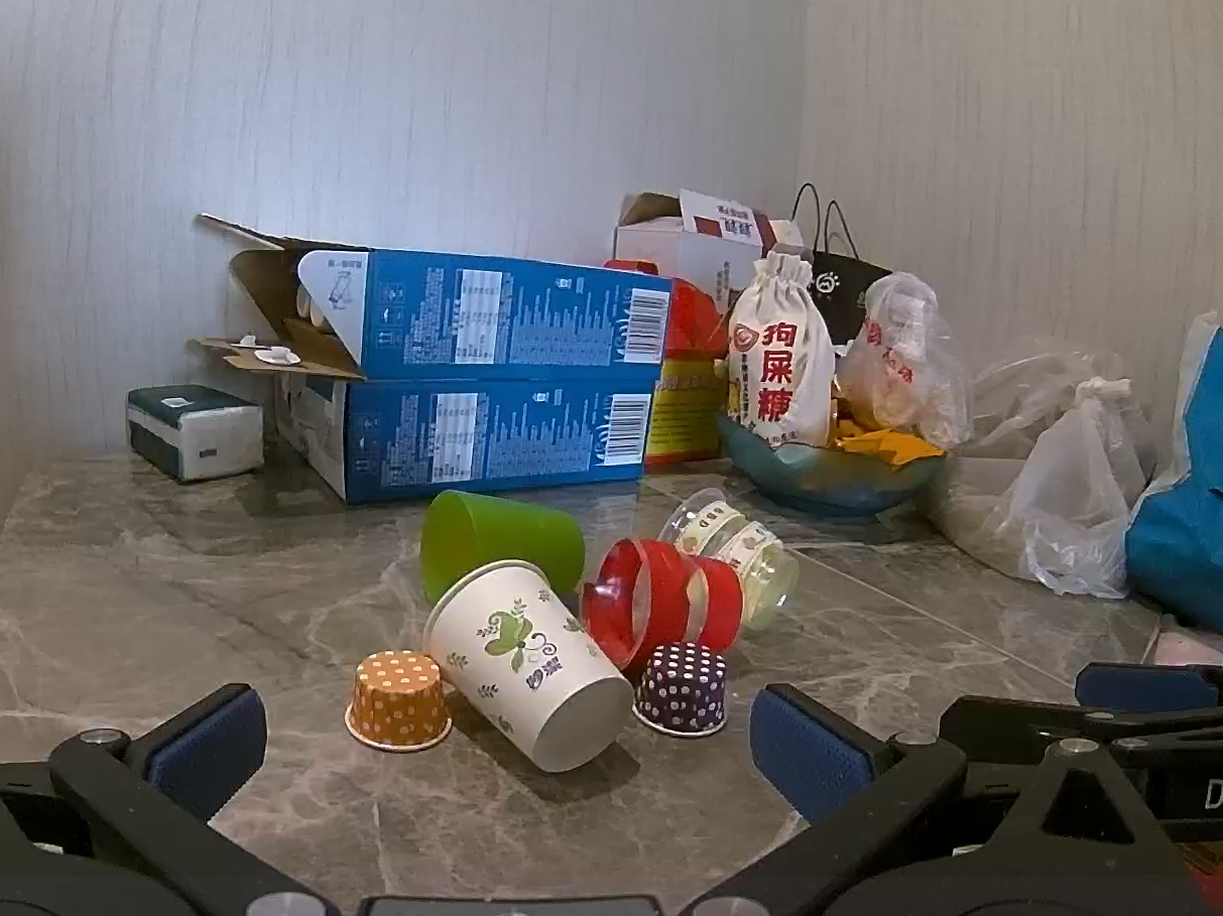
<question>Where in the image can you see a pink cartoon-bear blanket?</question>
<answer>I can't see the pink cartoon-bear blanket here.</answer>
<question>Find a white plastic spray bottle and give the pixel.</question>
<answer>I don't see any white plastic spray bottle in this image.</answer>
